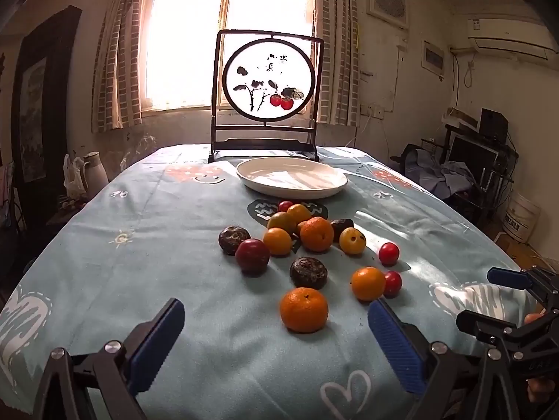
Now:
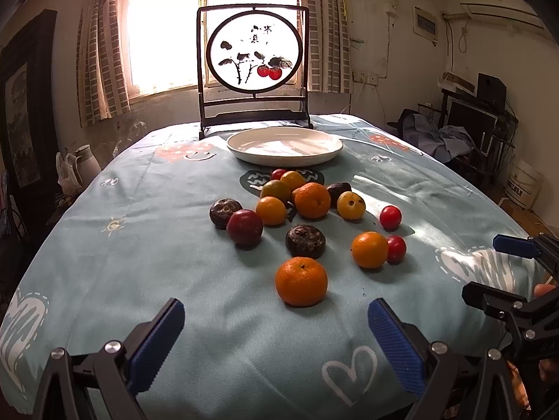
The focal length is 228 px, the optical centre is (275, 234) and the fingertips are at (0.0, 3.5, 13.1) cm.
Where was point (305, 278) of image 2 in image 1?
[309, 306]
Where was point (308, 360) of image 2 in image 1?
[308, 380]
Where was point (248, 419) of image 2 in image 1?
out of view
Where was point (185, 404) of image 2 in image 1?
[189, 415]
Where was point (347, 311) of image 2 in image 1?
[345, 338]
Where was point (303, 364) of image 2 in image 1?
[303, 384]
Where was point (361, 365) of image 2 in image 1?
[356, 387]
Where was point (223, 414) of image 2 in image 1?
out of view
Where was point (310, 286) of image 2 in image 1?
[312, 314]
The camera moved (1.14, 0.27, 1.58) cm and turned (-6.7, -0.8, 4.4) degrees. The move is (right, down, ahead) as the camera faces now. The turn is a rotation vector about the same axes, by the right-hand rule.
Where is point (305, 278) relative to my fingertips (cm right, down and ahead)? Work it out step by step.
In image 1: (309, 306)
Lens distortion: too large to triangulate
Depth ≈ 17.7 cm
Right of the camera = (x - centre x) × depth / focal length = (305 - 275) × 17.7 / 228 = 2.3 cm
Down from the camera = (y - centre y) × depth / focal length = (278 - 234) × 17.7 / 228 = 3.4 cm
Offset = (right, down, depth) - fingertips = (2.3, 3.4, 17.7) - (0.0, 3.5, 13.1) = (2.3, -0.1, 4.6) cm
Between the fingers? no
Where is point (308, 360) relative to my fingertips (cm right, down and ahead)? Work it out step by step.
In image 1: (308, 380)
Lens distortion: too large to triangulate
Depth ≈ 13.7 cm
Right of the camera ≈ 2.2 cm
Down from the camera ≈ 8.5 cm
Offset = (right, down, depth) - fingertips = (2.2, 8.5, 13.7) - (0.0, 3.5, 13.1) = (2.2, 5.0, 0.6) cm
Between the fingers? no
